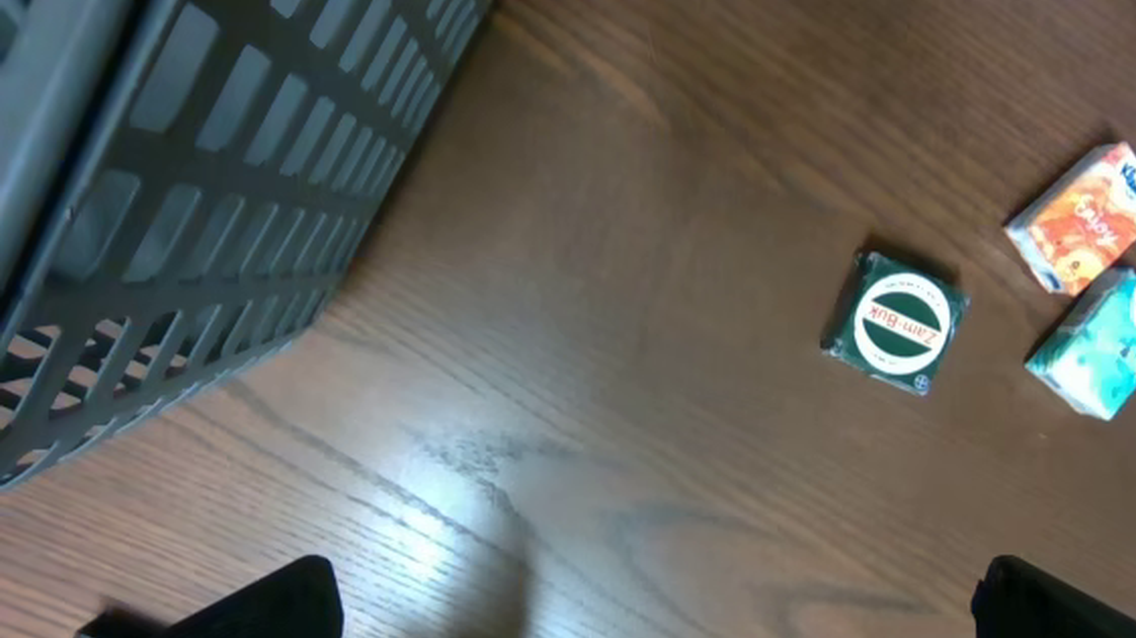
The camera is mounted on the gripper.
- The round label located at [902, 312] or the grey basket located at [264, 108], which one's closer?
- the grey basket
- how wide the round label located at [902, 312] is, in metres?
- about 0.053 metres
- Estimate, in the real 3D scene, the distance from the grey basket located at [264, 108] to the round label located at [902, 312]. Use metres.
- about 0.309 metres
